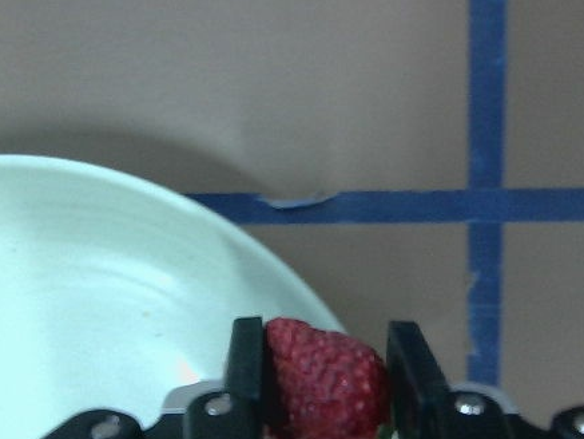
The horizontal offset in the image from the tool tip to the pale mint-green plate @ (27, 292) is 9 centimetres left.
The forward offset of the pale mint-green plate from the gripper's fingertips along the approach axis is 3 centimetres.
